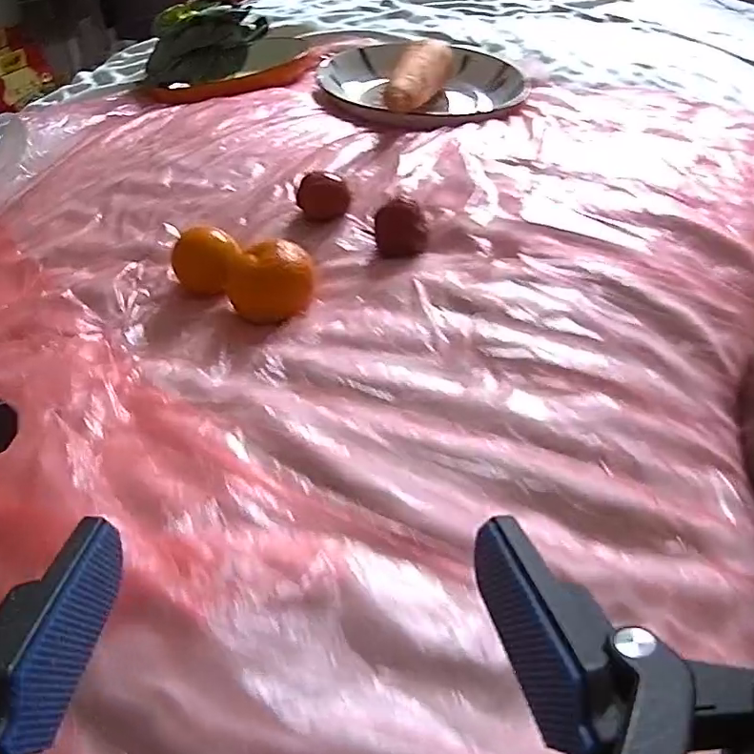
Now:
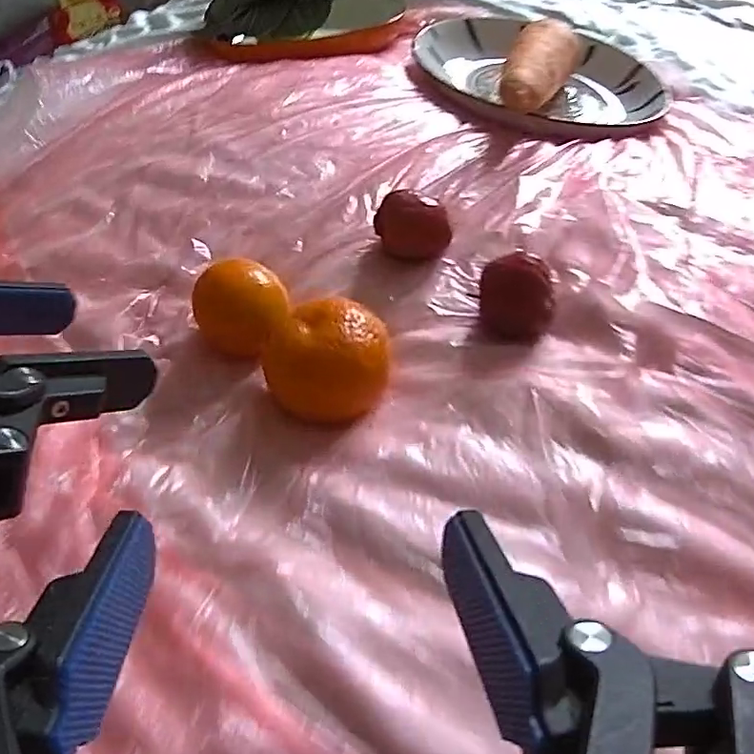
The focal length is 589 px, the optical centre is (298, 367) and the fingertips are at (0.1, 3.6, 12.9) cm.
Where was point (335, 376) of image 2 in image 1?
[277, 284]
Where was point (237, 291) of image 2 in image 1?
[204, 243]
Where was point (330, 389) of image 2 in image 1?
[275, 294]
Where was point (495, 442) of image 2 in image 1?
[392, 313]
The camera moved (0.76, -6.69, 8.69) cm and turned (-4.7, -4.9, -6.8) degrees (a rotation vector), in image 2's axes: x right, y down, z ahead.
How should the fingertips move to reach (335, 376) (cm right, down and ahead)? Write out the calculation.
Same point in image 1: (277, 284)
Lens distortion: small
Without the rotation = (277, 284) rotated by (4.7, 4.9, 6.8) degrees = (340, 235)
Disparity in y = 235 − 376 = -141 px
Pixels from centre = 235 − 367 = -132 px
Depth = (focal length × move down − pixels from centre × move ahead) / disparity = (589 × (-6.69) − (-132) × 8.69) / (-141) = (-3940.41 − (-1147.08)) / (-141) = -2793.33 / (-141) = 19.8 cm
Right of the camera = (x − centre x) × depth / focal length = (335 − 298) × 19.8 / 589 = 1.2 cm
Down from the camera = (y − centre y) × depth / focal length = (376 − 367) × 19.8 / 589 = 0.3 cm
From the fingertips = (right, down, depth) − fingertips = (1.2, 0.3, 19.8) − (0.1, 3.6, 12.9) = (1.1, -3.3, 6.9) cm
Would the fingertips close on that exact spot? no
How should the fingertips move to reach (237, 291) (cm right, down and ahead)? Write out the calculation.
Same point in image 1: (204, 243)
Lens distortion: small
Without the rotation = (204, 243) rotated by (4.7, 4.9, 6.8) degrees = (272, 185)
Disparity in y = 185 − 291 = -106 px
Pixels from centre = 185 − 367 = -182 px
Depth = (focal length × move down − pixels from centre × move ahead) / disparity = (589 × (-6.69) − (-182) × 8.69) / (-106) = (-3940.41 − (-1581.58)) / (-106) = -2358.83 / (-106) = 22.3 cm
Right of the camera = (x − centre x) × depth / focal length = (237 − 298) × 22.3 / 589 = -2.3 cm
Down from the camera = (y − centre y) × depth / focal length = (291 − 367) × 22.3 / 589 = -2.9 cm
From the fingertips = (right, down, depth) − fingertips = (-2.3, -2.9, 22.3) − (0.1, 3.6, 12.9) = (-2.4, -6.5, 9.4) cm
Would the fingertips close on that exact spot? no
